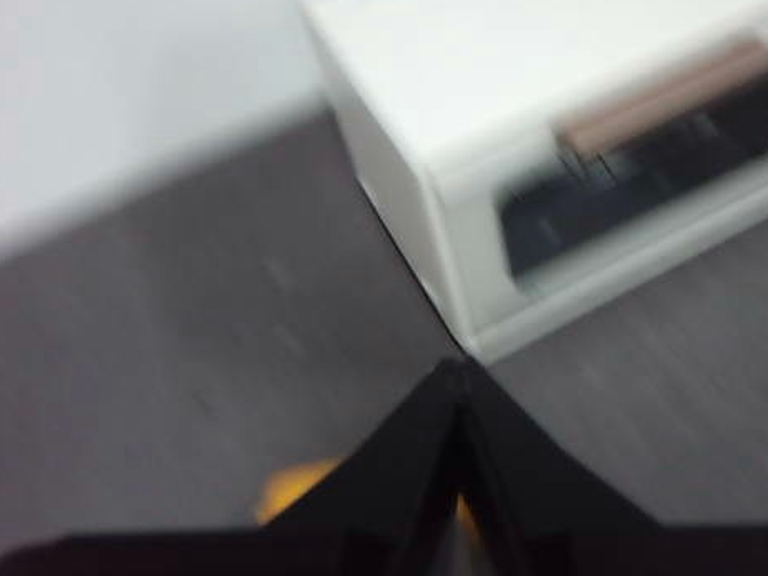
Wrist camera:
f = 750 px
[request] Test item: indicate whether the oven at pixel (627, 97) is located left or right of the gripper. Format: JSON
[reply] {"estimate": "right"}
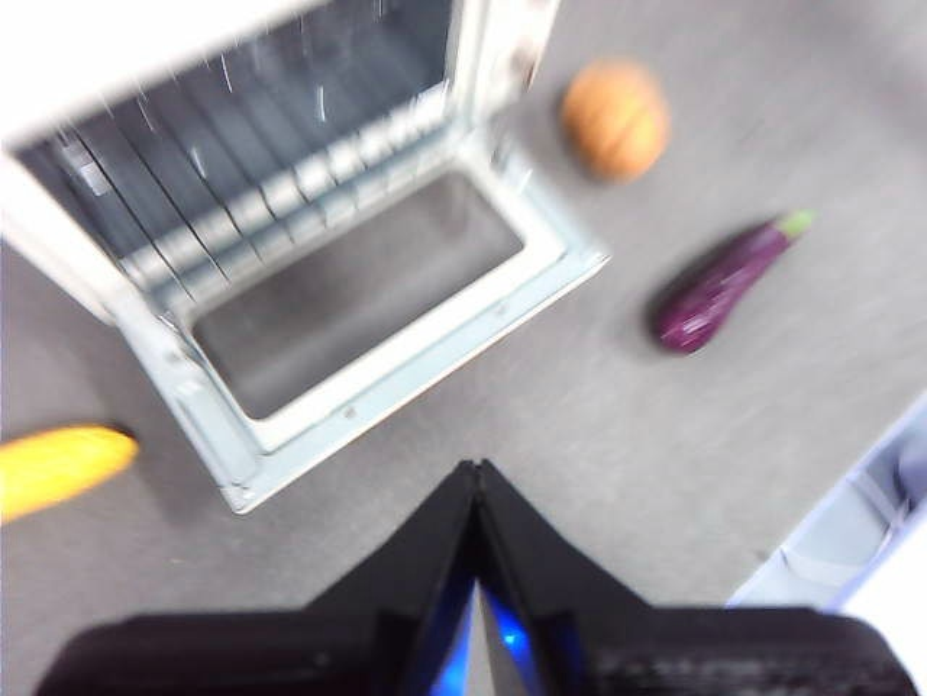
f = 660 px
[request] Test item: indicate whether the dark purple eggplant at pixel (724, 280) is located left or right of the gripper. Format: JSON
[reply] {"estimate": "right"}
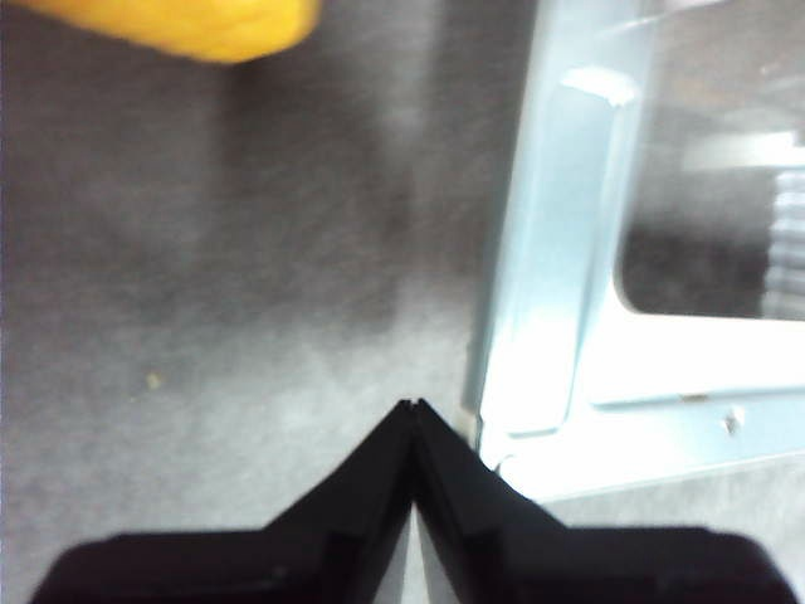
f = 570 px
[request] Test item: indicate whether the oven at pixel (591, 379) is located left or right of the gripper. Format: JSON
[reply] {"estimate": "right"}
